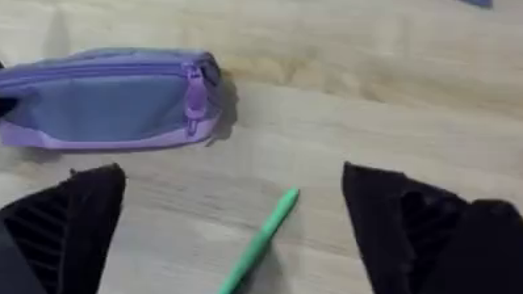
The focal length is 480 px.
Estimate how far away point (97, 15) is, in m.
0.51
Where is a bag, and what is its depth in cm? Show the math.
Position in the image: (107, 99)
Edges: (16, 99), (220, 99)
Size in the image = 220 - 16 = 204 px
Actual size ≈ 16.5 cm
Distance = focal length · actual size / size in the image = 480 · 16.5 / 204 = 38.8 cm
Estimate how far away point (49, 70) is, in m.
0.37
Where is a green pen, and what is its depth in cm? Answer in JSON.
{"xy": [252, 253], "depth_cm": 38.7}
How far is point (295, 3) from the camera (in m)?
0.46
